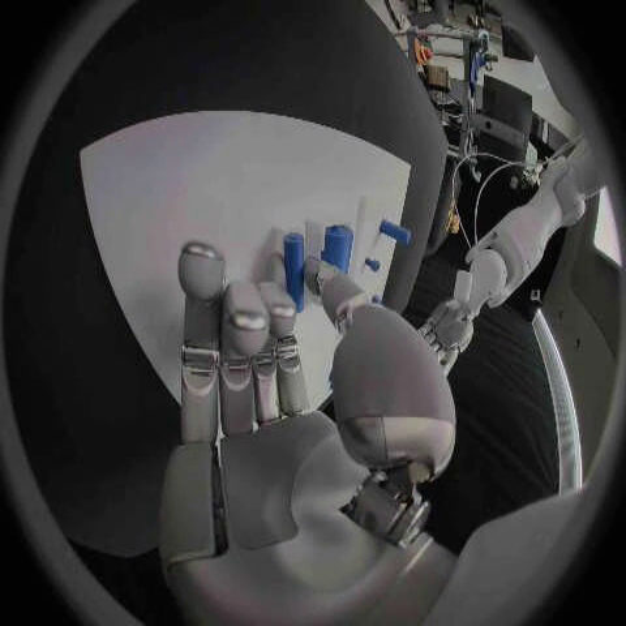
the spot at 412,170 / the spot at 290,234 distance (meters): 0.292
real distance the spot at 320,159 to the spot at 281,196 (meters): 0.044
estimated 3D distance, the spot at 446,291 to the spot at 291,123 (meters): 2.221
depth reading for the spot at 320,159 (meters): 0.123
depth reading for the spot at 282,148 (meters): 0.100
